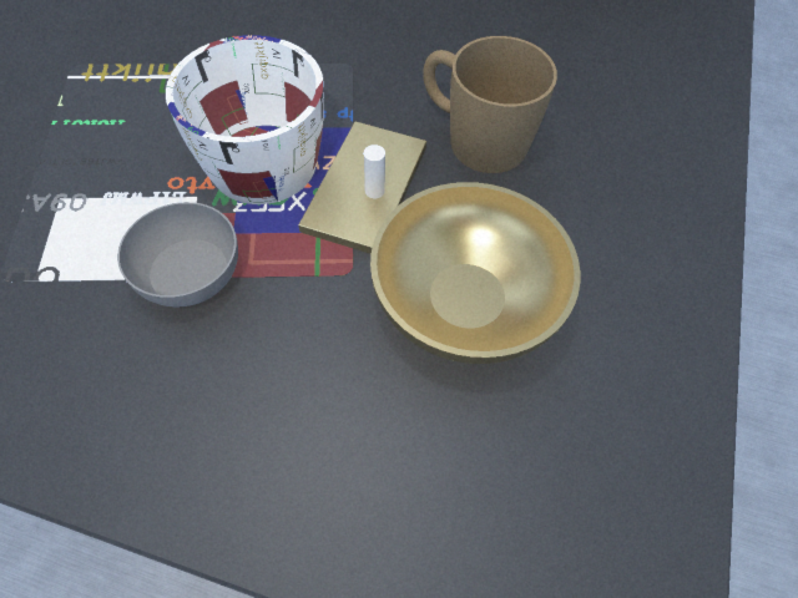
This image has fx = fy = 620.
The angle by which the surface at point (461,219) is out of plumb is 46°.
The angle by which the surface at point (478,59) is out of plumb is 2°.
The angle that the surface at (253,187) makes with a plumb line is 11°.
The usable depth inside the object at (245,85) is 75 mm.
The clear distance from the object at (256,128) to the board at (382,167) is 11 mm.
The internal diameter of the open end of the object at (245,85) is 101 mm.
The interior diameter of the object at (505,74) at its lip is 73 mm.
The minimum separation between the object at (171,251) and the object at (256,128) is 25 mm.
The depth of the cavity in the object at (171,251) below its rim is 29 mm.
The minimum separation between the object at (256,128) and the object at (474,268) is 81 mm.
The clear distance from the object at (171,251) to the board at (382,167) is 48 mm.
